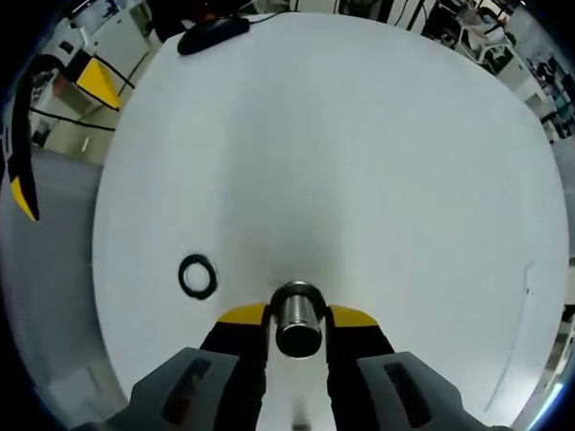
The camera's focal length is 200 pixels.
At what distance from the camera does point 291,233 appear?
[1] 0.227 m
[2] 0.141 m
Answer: [2] 0.141 m
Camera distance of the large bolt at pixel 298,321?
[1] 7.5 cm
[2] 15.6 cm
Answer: [1] 7.5 cm
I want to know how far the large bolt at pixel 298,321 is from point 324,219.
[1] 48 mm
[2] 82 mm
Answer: [2] 82 mm
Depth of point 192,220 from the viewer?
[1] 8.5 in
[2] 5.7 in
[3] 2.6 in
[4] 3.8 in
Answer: [2] 5.7 in
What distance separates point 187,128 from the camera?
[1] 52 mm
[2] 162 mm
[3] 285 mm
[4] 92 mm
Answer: [2] 162 mm
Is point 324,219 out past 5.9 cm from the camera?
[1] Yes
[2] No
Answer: [1] Yes
